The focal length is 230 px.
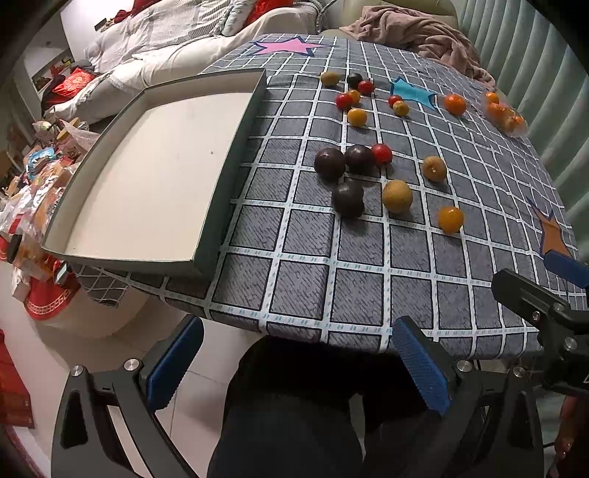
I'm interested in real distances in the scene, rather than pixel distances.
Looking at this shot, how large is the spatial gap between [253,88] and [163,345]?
1.064ft

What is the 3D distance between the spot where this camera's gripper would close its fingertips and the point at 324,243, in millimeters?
53

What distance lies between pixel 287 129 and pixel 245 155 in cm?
5.7

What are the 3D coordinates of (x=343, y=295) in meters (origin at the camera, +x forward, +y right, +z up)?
(0.145, 0.031, -0.029)

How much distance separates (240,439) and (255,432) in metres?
0.017

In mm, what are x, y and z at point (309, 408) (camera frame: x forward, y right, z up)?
(181, 12, -152)

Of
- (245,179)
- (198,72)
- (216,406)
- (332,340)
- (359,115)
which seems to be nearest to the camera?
(332,340)

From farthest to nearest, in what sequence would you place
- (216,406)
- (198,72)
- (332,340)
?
(198,72)
(216,406)
(332,340)

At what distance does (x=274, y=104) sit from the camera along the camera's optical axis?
24.5 cm

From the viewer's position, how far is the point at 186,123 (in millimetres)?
225

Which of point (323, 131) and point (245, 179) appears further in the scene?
point (323, 131)

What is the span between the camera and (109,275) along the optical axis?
149 mm

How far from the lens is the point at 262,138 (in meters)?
0.211

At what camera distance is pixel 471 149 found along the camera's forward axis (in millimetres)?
220

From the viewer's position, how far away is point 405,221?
17.0 centimetres

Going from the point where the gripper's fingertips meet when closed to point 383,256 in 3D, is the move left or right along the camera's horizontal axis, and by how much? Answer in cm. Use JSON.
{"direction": "right", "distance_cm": 6.3}

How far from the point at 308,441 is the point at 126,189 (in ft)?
0.984

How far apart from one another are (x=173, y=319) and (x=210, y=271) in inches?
27.04

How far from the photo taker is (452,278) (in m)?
0.148

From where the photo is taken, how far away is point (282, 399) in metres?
0.188

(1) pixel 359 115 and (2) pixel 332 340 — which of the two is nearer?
(2) pixel 332 340

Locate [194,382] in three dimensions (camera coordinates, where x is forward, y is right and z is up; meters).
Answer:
(0.586, -0.328, -0.422)

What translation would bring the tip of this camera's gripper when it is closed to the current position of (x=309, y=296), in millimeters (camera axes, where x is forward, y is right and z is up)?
(13, 8, 6)

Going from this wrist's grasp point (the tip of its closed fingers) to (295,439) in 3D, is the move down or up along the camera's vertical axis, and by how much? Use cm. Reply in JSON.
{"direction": "down", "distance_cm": 12.9}

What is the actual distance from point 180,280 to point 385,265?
147 millimetres

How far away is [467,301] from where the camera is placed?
0.138 meters

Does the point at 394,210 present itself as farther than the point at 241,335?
No
